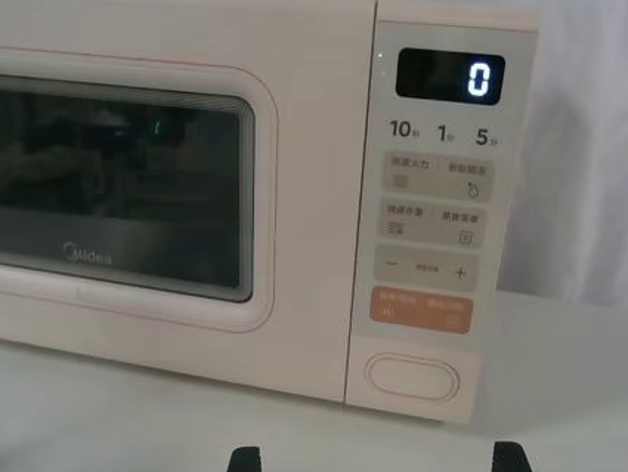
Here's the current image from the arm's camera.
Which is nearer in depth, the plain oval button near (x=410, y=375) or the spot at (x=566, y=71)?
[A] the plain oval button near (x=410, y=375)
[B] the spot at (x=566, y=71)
[A]

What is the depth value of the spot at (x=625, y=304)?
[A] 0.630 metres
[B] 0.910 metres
[A]

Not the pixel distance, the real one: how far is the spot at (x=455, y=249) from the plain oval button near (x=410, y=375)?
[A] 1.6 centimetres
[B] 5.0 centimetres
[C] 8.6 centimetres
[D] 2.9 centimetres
[C]

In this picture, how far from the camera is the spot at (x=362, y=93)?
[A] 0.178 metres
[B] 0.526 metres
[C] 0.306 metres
[C]

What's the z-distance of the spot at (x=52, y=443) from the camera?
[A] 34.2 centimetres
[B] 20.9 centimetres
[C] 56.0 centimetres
[A]

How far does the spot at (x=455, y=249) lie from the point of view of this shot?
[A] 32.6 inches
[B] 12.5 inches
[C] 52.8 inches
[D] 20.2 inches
[B]

